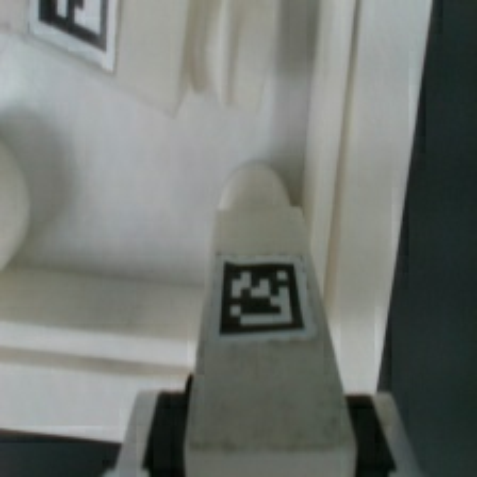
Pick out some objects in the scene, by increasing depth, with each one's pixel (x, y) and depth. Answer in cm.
- white plastic part: [367, 88]; 10.9 cm
- white plastic part: [77, 352]; 13.5 cm
- white round object: [256, 186]; 13.7 cm
- white round object: [13, 190]; 13.7 cm

